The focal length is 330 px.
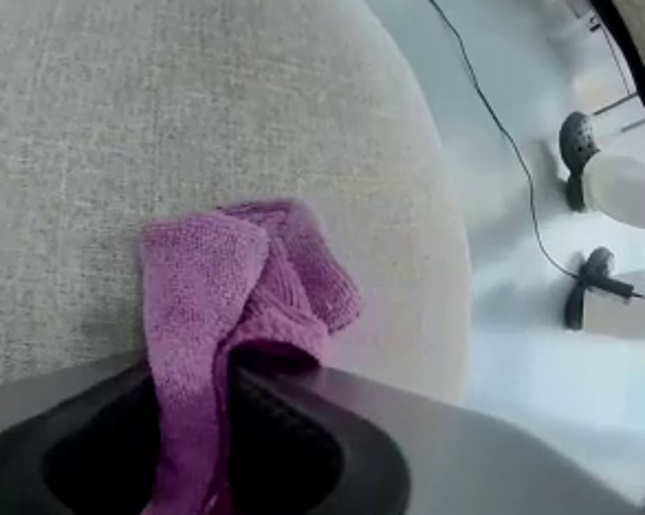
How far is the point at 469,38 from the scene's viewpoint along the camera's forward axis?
2.992ft

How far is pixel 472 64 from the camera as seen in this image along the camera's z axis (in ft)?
2.959

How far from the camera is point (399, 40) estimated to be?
2.527 feet

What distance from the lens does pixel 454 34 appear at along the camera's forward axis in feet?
2.885

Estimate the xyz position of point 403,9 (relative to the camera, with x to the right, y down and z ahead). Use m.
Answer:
(0.270, -0.647, 0.791)

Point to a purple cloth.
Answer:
(227, 298)

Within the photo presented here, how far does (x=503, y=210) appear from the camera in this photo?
92.2 cm

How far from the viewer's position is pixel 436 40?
838 mm

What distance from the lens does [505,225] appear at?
0.922 meters

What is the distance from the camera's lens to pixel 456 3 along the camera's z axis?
91.0cm
